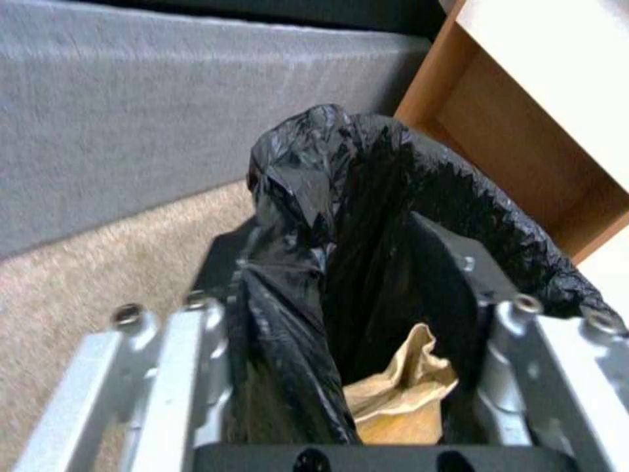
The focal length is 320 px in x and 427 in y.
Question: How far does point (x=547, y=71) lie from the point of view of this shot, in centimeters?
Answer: 52.6 centimeters

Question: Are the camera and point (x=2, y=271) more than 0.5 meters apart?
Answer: no

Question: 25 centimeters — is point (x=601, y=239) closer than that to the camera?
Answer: no

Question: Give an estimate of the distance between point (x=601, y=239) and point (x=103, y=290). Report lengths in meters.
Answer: 0.735 meters

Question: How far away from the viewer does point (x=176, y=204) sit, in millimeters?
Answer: 442 millimeters

